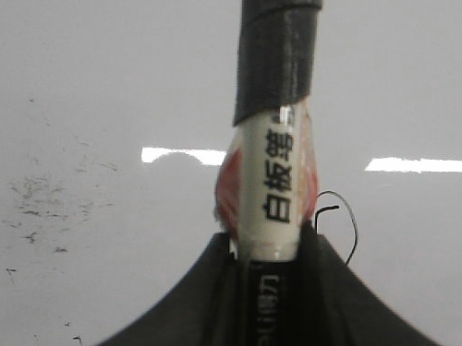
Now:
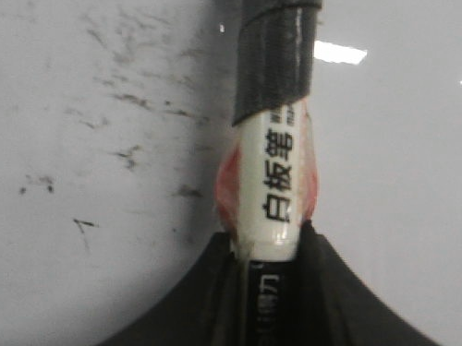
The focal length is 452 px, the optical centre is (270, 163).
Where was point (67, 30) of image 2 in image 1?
[1, 189]
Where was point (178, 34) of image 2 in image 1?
[50, 183]
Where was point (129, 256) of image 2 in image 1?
[35, 283]
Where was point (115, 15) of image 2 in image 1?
[21, 179]
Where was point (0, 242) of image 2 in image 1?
out of view
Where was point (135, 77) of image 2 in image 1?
[32, 203]
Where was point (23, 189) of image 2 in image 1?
out of view
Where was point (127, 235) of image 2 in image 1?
[33, 274]
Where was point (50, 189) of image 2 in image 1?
out of view
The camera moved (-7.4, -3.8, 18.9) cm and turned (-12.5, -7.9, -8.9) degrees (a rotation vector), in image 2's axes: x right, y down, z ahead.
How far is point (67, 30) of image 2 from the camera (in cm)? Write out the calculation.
Match in image 1: (1, 189)
Lens distortion: small
Without the rotation = (1, 189) rotated by (12.5, 7.9, 8.9) degrees = (82, 56)
Shift in y = 56 - 30 = 26 px
Pixels from centre = 56 - 163 = -107 px
Depth = (focal length * move down - pixels from centre * move ahead) / shift = (452 * (-3.8) - (-107) * 18.9) / 26 = (-1717.6 - (-2022.3)) / 26 = 304.7 / 26 = 11.7 cm
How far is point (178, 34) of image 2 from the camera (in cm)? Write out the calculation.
Match in image 1: (50, 183)
Lens distortion: small
Without the rotation = (50, 183) rotated by (12.5, 7.9, 8.9) degrees = (126, 57)
Shift in x = 126 - 178 = -52 px
Pixels from centre = 126 - 270 = -144 px
Depth = (focal length * move right - pixels from centre * move ahead) / shift = (452 * (-7.4) - (-144) * 18.9) / (-52) = (-3344.8 - (-2721.6)) / (-52) = -623.2 / (-52) = 12.0 cm
